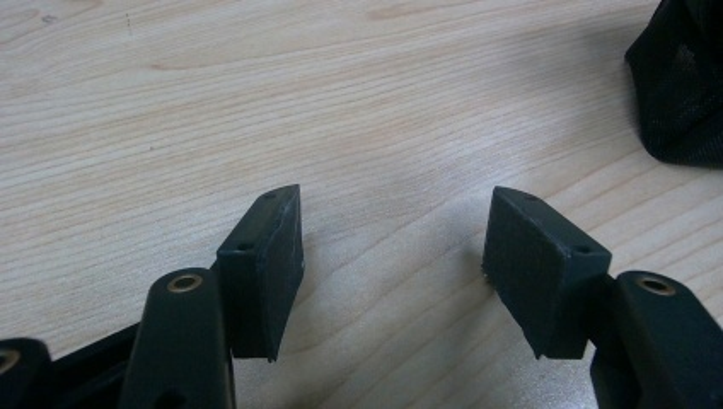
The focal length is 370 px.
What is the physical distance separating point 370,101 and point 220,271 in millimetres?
90

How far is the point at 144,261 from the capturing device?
0.11m

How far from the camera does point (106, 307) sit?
101 mm

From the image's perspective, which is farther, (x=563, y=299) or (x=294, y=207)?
(x=294, y=207)

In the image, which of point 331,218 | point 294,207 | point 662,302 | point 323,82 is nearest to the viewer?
point 662,302

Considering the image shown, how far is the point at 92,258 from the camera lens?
108 mm

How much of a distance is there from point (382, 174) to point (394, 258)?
0.095 ft

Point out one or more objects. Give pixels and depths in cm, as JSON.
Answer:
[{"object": "black pouch", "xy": [677, 84], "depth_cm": 11.4}]

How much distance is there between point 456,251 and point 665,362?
2.56 inches

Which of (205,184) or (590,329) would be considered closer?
(590,329)

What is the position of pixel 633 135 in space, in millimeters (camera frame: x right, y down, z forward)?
(95, -24, 129)

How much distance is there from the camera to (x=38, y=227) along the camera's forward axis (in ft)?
0.37

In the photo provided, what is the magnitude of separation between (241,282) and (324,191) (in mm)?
56

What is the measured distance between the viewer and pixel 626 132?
0.13 metres

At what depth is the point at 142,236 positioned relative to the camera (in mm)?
111

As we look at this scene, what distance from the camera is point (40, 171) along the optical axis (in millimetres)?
122

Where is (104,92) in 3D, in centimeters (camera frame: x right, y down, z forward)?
(-9.7, -4.2, 13.8)

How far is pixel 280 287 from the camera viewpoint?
0.08 meters
